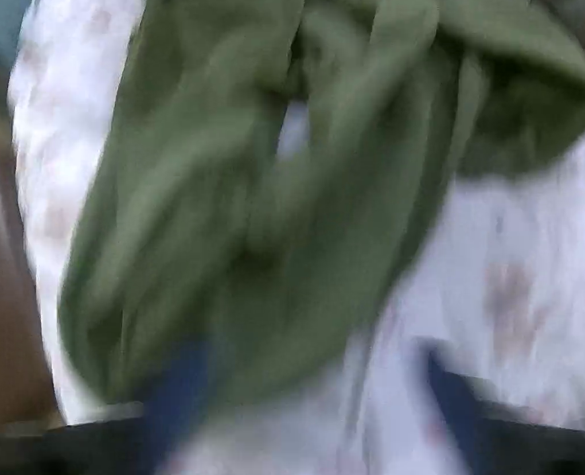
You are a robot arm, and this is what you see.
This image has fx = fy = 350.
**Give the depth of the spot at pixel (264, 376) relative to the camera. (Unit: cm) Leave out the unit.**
21.1

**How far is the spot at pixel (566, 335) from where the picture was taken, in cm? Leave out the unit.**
22.3

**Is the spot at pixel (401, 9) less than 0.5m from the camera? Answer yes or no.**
Yes.

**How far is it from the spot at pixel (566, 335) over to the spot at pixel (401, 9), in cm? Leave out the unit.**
31.9

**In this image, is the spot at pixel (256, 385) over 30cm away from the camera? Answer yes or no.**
No.

